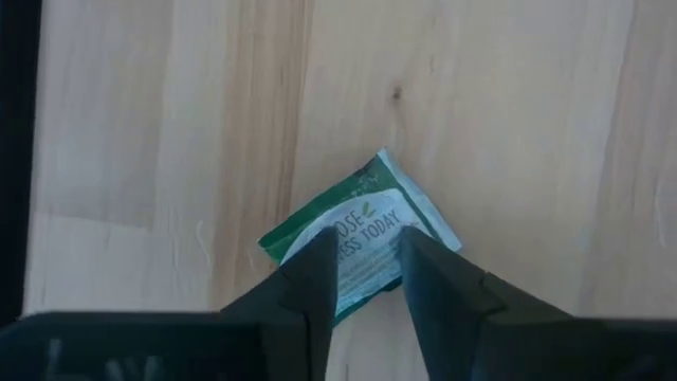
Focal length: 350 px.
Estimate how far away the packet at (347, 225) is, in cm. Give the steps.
True span ≈ 3.4 cm
Endpoints: (323, 192), (393, 288)
Span in pixels = √((393 − 323)² + (288 − 192)²) = 119 px
Depth = focal length × true span ÷ span in pixels = 350 × 3.4 ÷ 119 = 10.0 cm
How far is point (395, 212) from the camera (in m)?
0.096
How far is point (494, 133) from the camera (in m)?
0.097
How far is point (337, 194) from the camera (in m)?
0.096
